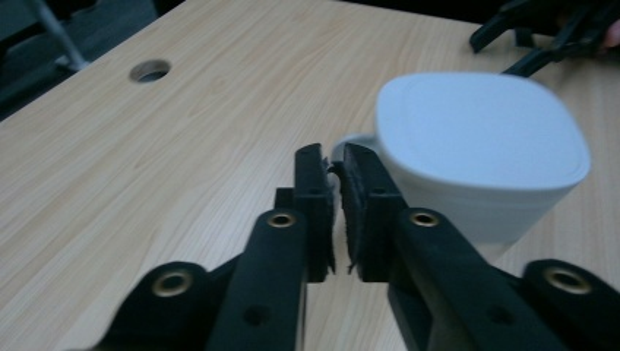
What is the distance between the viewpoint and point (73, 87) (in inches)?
14.54

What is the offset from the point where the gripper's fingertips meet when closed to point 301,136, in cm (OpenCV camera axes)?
(-1.8, -3.9, 19.2)

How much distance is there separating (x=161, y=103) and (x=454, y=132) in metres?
0.308

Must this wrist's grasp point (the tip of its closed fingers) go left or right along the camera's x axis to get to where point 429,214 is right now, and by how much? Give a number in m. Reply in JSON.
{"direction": "right", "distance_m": 0.020}

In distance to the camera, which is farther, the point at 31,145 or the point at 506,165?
the point at 31,145

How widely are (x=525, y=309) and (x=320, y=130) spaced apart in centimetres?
26.5

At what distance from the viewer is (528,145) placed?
0.139 m

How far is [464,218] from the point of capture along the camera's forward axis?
141mm

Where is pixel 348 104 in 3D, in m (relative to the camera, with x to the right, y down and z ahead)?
(0.040, -0.074, 0.328)

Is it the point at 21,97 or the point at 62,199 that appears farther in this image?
the point at 21,97

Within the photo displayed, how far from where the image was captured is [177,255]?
9.23 inches

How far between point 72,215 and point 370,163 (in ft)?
0.886

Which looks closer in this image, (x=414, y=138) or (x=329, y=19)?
(x=414, y=138)

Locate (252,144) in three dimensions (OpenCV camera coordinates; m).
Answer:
(-0.055, -0.030, 0.300)

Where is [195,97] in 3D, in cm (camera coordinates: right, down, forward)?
(-12.6, -8.6, 34.7)

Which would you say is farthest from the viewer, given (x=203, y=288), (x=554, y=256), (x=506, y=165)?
(x=554, y=256)

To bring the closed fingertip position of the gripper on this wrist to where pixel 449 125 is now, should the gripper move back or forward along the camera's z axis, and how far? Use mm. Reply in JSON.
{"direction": "forward", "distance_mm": 34}

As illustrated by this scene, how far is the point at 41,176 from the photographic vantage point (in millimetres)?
287

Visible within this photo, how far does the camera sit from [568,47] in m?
0.298

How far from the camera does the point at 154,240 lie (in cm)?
24.3

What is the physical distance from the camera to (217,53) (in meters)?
0.399

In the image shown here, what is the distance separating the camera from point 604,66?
353 mm

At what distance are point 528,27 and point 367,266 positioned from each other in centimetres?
45.3

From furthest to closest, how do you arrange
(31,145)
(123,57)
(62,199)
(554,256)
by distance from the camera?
(123,57) → (31,145) → (62,199) → (554,256)

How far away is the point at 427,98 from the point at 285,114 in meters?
0.187

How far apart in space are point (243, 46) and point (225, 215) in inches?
9.87

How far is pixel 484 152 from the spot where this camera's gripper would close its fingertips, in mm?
71
